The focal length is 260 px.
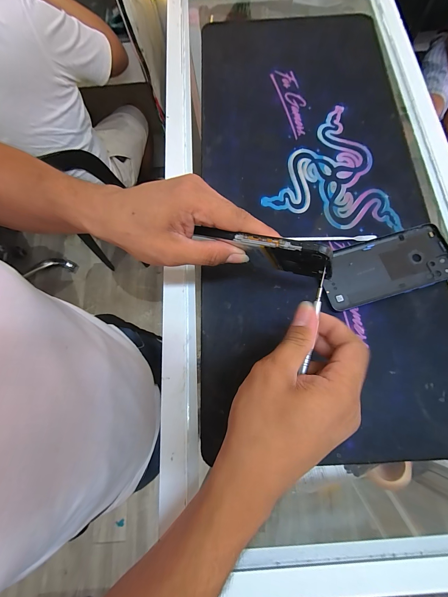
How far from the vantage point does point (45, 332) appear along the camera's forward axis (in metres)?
0.230

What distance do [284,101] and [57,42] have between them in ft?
2.255

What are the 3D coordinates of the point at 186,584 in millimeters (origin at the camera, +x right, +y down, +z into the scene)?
(-21, 168, 147)

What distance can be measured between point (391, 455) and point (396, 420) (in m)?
0.033

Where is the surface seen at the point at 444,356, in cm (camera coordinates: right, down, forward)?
(24.1, 6.4, 26.2)

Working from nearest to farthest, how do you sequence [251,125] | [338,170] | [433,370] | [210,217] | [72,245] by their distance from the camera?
[210,217] → [433,370] → [338,170] → [251,125] → [72,245]

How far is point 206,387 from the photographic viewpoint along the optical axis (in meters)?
0.283

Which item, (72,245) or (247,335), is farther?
(72,245)

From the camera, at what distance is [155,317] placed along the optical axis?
143.3 centimetres

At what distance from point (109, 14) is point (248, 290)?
3.825 feet

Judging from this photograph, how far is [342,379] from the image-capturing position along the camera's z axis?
0.161 meters

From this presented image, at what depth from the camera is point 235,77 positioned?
1.371 feet

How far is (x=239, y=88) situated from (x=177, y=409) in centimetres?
47.1

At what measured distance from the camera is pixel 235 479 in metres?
0.151

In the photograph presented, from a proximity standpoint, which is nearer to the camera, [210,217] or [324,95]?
[210,217]

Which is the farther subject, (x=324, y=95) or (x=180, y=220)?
(x=324, y=95)

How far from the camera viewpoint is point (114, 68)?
906 millimetres

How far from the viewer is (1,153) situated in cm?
29.3

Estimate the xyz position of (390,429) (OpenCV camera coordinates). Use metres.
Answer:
(0.171, 0.135, 0.246)

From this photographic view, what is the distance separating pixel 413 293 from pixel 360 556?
0.269m

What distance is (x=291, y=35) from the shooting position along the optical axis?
1.471 ft

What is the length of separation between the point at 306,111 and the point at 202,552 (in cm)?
51.8

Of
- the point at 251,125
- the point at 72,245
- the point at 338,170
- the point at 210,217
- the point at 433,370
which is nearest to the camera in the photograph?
the point at 210,217
